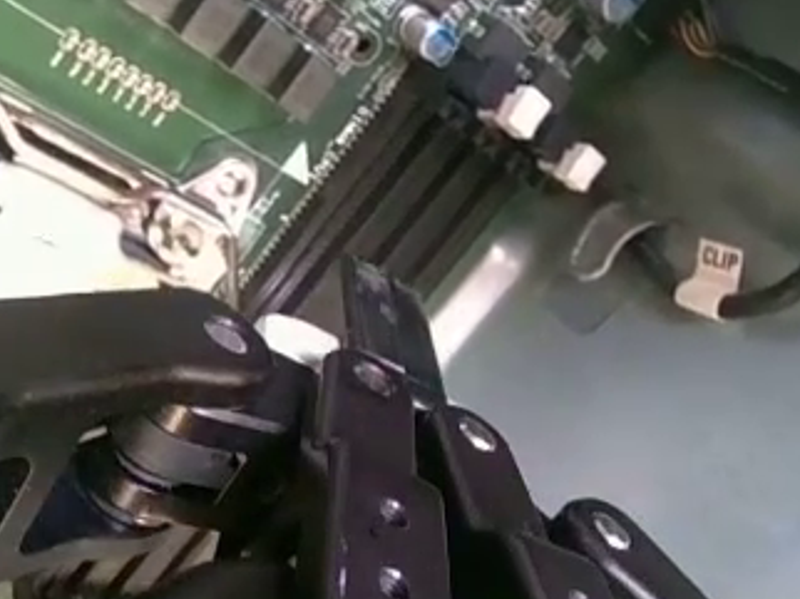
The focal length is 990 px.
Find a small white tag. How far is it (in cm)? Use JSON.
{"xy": [719, 264], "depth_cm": 17.4}
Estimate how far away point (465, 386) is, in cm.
21.3
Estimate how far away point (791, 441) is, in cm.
16.2
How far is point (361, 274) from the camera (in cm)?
15.2
